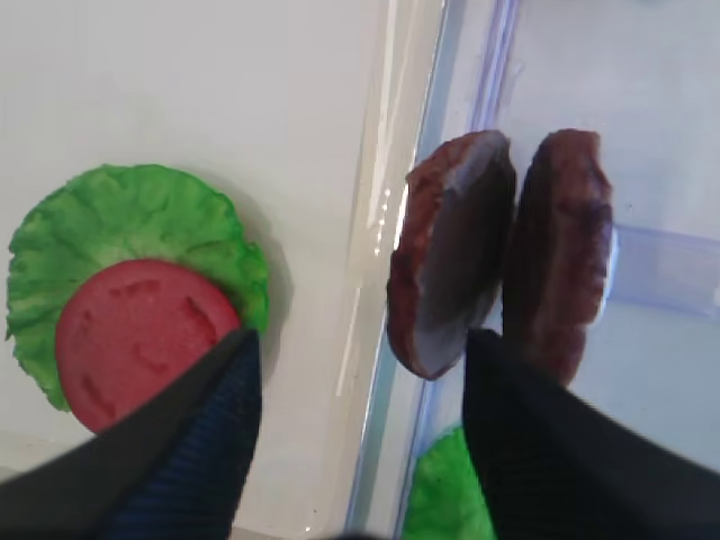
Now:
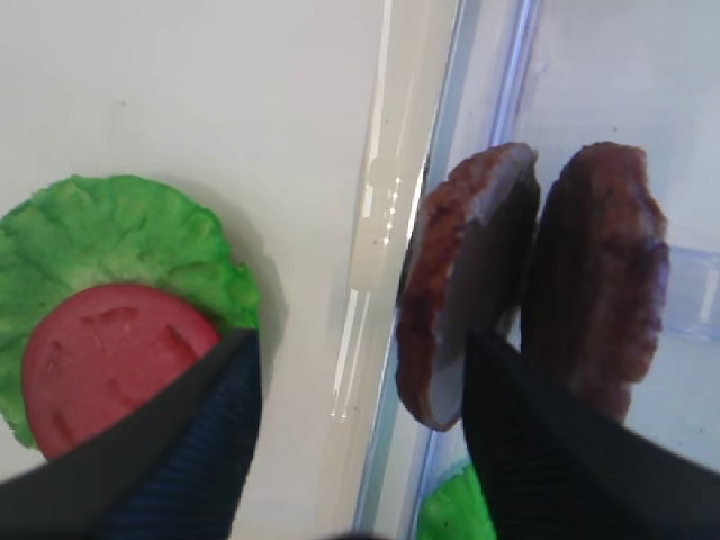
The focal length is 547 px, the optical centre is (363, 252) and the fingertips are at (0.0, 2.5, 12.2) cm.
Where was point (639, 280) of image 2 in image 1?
[587, 234]
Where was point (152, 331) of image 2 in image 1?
[172, 302]
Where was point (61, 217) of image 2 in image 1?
[91, 201]
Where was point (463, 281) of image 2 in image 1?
[442, 242]
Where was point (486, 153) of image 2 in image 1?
[464, 138]
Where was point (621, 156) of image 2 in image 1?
[577, 138]
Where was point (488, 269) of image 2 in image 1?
[467, 238]
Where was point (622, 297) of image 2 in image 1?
[574, 250]
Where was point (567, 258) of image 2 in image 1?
[535, 227]
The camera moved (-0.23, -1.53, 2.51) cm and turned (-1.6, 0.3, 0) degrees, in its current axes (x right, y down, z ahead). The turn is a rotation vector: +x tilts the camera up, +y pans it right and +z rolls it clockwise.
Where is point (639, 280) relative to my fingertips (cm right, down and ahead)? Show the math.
Match in image 1: (587, 234)
Lens distortion: small
Without the rotation = (587, 234) rotated by (1.6, -0.3, 0) degrees = (584, 219)
Disparity in y = 219 − 280 = -61 px
Pixels from centre = 219 − 252 = -33 px
Depth = (focal length × move down − pixels from centre × move ahead) / disparity = (547 × (-1.53) − (-33) × 2.51) / (-61) = (-836.91 − (-82.83)) / (-61) = -754.08 / (-61) = 12.4 cm
Right of the camera = (x − centre x) × depth / focal length = (639 − 363) × 12.4 / 547 = 6.3 cm
Down from the camera = (y − centre y) × depth / focal length = (280 − 252) × 12.4 / 547 = 0.6 cm
From the fingertips = (right, down, depth) − fingertips = (6.3, 0.6, 12.4) − (0.0, 2.5, 12.2) = (6.3, -1.9, 0.2) cm
Is that point where the fingertips would close? no
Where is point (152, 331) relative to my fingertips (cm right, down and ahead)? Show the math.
Match in image 1: (172, 302)
Lens distortion: small
Without the rotation = (172, 302) rotated by (1.6, -0.3, 0) degrees = (169, 287)
Disparity in y = 287 − 331 = -44 px
Pixels from centre = 287 − 252 = 35 px
Depth = (focal length × move down − pixels from centre × move ahead) / disparity = (547 × (-1.53) − 35 × 2.51) / (-44) = (-836.91 − 87.85) / (-44) = -924.76 / (-44) = 21.0 cm
Right of the camera = (x − centre x) × depth / focal length = (152 − 363) × 21.0 / 547 = -8.1 cm
Down from the camera = (y − centre y) × depth / focal length = (331 − 252) × 21.0 / 547 = 3.0 cm
From the fingertips = (right, down, depth) − fingertips = (-8.1, 3.0, 21.0) − (0.0, 2.5, 12.2) = (-8.1, 0.5, 8.8) cm
Is that point where the fingertips would close? no
